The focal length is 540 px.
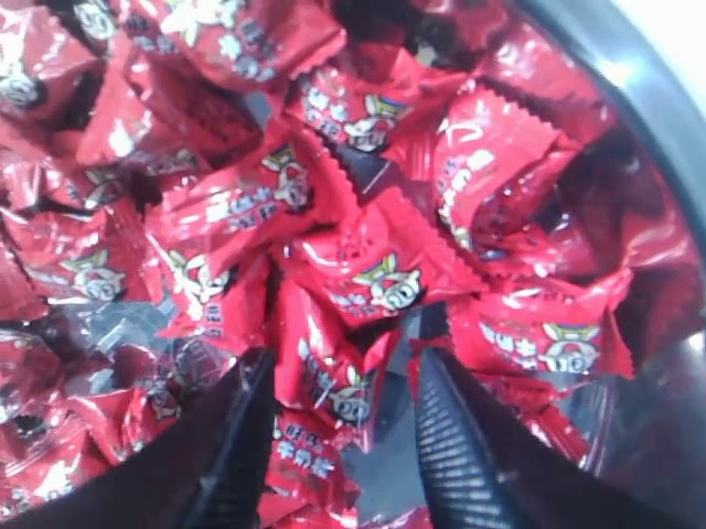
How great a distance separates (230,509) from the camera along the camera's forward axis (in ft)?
0.263

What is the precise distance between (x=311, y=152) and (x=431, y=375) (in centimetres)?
5.3

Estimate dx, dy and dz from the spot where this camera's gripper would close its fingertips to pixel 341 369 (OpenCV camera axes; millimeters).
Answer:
(-2, -3, 5)

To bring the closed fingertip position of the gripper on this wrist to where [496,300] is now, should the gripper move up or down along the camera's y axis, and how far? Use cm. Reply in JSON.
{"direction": "up", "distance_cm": 2.0}

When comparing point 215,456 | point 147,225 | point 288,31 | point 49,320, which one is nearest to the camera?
point 215,456

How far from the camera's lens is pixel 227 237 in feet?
0.374

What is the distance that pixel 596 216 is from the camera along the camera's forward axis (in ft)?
0.358

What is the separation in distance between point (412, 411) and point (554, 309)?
0.181 ft

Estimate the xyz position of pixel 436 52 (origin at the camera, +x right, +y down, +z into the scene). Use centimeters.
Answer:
(1.7, -3.8, 11.0)

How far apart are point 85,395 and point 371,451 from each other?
0.080 m

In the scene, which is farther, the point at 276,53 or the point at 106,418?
the point at 106,418

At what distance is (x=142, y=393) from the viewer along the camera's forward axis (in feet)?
0.480

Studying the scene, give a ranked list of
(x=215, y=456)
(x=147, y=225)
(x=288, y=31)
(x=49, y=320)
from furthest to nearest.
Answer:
(x=49, y=320) > (x=147, y=225) > (x=288, y=31) > (x=215, y=456)

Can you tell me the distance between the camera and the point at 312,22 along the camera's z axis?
0.099 m

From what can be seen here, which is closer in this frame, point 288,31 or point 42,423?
point 288,31

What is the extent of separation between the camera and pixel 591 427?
135 millimetres

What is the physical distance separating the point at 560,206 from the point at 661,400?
0.148 ft

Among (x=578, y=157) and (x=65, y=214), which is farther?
(x=65, y=214)

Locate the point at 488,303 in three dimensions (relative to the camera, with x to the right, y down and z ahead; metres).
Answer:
(0.029, 0.013, 0.116)

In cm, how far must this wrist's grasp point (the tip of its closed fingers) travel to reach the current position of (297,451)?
3.1

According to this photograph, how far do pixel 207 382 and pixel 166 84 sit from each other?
8.6cm

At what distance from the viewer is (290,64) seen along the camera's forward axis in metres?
0.101

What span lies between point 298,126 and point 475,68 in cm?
3.9

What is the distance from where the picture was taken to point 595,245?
0.361ft

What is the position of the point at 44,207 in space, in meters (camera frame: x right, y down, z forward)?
(-0.073, -0.008, 0.130)

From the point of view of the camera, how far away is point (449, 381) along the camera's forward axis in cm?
9.9

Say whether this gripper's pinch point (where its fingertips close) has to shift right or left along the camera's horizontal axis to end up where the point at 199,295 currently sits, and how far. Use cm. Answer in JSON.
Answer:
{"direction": "left", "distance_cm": 3.4}
